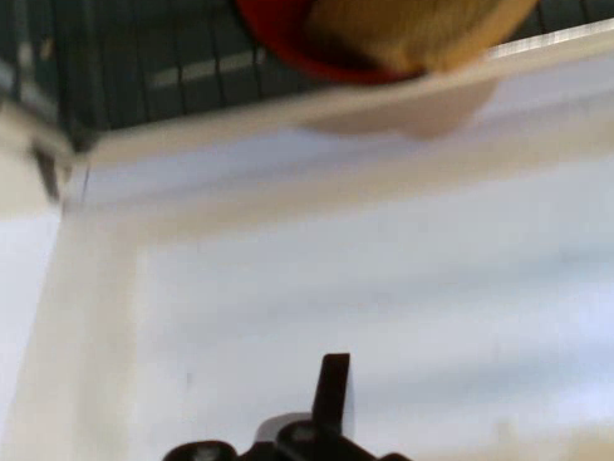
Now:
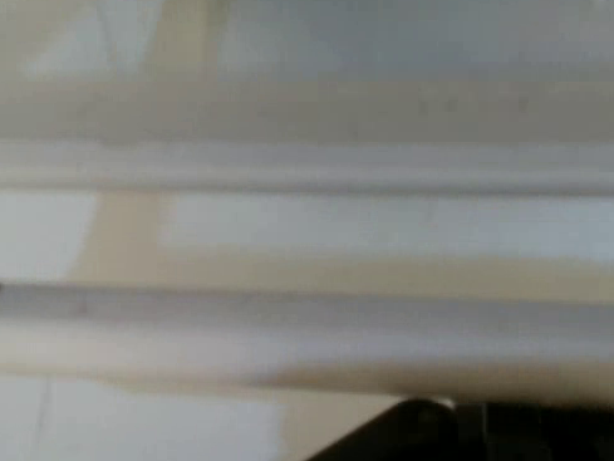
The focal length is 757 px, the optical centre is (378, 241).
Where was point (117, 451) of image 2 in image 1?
out of view
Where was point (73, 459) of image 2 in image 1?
out of view
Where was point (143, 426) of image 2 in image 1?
out of view
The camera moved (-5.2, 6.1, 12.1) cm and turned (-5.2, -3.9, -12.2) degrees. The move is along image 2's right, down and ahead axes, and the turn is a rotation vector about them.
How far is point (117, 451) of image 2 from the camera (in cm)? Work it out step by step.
Same point in image 1: out of view, so can't triangulate
Depth by eye ≈ 34.0 cm
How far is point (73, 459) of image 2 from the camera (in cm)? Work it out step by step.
Same point in image 1: out of view, so can't triangulate
Depth by eye ≈ 34.3 cm
